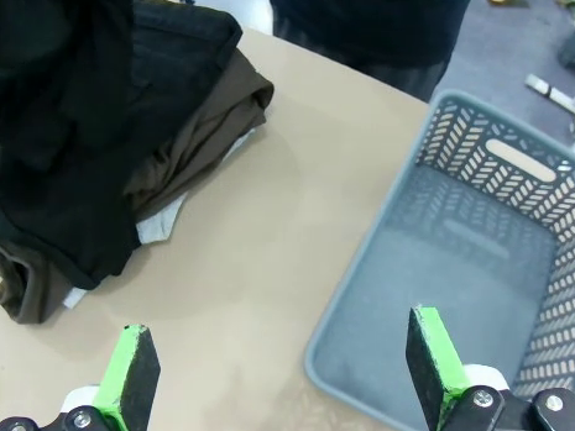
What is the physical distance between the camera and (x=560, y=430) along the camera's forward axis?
7.6 cm

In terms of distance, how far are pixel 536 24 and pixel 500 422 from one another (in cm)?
246.0

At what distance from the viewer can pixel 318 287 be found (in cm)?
45.3

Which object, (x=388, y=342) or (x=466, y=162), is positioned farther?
(x=466, y=162)

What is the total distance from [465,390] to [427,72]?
71.6cm

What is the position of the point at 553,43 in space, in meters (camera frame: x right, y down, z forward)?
(1.341, -0.873, 1.884)

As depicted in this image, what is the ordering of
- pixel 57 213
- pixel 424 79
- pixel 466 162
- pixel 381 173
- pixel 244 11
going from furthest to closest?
1. pixel 244 11
2. pixel 424 79
3. pixel 381 173
4. pixel 466 162
5. pixel 57 213

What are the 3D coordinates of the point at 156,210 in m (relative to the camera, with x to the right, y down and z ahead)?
(-0.136, -0.005, 0.455)

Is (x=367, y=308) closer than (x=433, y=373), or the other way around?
(x=433, y=373)

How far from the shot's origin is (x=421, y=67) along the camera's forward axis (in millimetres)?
698

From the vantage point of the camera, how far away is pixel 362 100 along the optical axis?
55.2 cm

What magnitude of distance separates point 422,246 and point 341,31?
38.1 centimetres

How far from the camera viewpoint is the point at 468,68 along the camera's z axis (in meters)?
1.751

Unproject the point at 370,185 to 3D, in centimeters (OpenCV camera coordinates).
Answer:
(9.3, -3.3, 50.2)

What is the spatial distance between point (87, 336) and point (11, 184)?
0.172 meters

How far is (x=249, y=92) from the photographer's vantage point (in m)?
0.462

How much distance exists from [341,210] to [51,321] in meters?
0.340

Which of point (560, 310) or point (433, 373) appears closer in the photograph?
point (433, 373)

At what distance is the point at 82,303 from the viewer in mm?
438

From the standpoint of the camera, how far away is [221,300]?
445mm

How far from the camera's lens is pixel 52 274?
0.407 metres

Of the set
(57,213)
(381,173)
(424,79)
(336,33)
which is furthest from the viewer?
(424,79)

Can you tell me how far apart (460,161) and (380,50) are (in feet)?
0.930
